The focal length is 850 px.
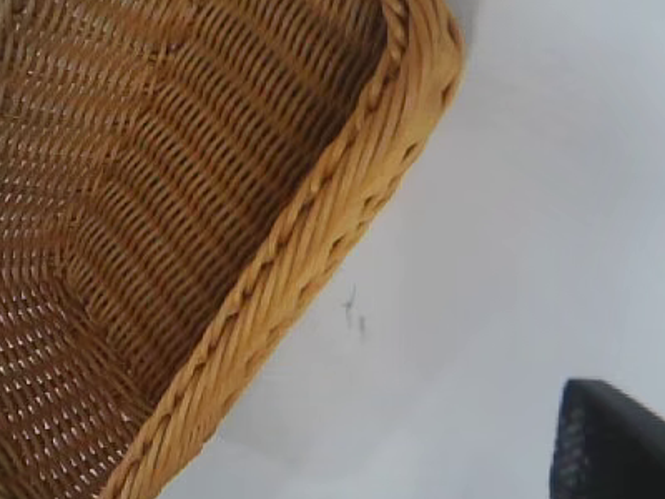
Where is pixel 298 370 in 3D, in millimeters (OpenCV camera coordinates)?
(-14, 49, 346)

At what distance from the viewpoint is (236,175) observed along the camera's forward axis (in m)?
0.359

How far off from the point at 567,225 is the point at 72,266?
0.806 ft

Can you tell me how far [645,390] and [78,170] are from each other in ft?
0.859

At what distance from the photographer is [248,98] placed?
35.4 cm

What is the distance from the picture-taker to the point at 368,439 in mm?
328

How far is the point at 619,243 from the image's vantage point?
27.7cm

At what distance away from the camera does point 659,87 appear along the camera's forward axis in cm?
26.9

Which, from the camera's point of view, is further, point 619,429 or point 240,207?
point 240,207

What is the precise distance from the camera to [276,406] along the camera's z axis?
0.352m

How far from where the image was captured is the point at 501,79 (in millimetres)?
297

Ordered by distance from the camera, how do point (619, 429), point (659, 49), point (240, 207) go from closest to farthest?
1. point (619, 429)
2. point (659, 49)
3. point (240, 207)

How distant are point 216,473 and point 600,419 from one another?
0.284 metres

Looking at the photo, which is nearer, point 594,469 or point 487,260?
point 594,469

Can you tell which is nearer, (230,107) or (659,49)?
(659,49)

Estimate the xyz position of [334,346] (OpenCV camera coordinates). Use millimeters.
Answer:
(1, 38, 336)

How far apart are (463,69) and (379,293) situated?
0.288ft

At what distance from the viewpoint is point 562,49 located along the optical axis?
285mm

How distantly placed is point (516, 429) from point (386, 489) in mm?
58

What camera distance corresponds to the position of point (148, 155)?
388mm

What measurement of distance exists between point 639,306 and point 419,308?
75mm

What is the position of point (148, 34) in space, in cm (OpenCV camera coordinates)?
(-8.1, -9.5, 36.9)

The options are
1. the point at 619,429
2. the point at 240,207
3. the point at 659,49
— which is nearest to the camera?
the point at 619,429
